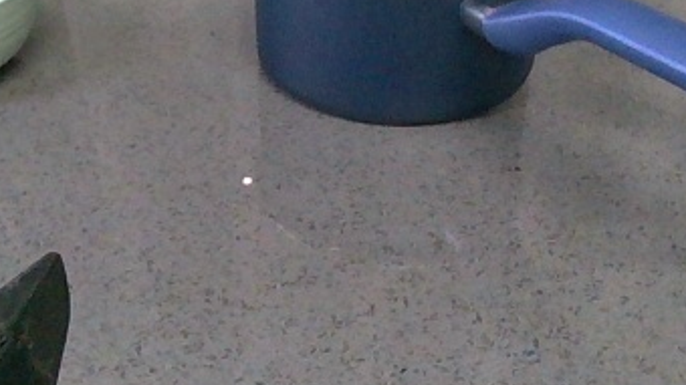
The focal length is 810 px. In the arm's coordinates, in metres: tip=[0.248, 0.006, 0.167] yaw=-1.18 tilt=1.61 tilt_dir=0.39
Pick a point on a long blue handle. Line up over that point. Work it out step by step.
Long blue handle: at (680, 67)
Where the gripper would land: below the image
Gap right in the image ≈ 0.117 m
Gap up in the image ≈ 0.173 m
Image right, in the arm's axes = (cos(yaw), sin(yaw)) = (cos(-1.18), sin(-1.18)) = (0.381, -0.925)
Image up, in the arm's axes = (-sin(yaw), cos(yaw)) = (0.925, 0.381)
Move = gap right · image right + gap up · image up = 0.117 · (0.381, -0.925) + 0.173 · (0.925, 0.381) = (0.205, -0.042) m
Goal = tip + move = (0.248, 0.006) + (0.205, -0.042) = (0.453, -0.036) m
Length of the move = √(0.205² + (-0.042)²) = 0.209 m
Lined up to begin with (within 0.02 m)? 0.209 ≥ 0.02, so no
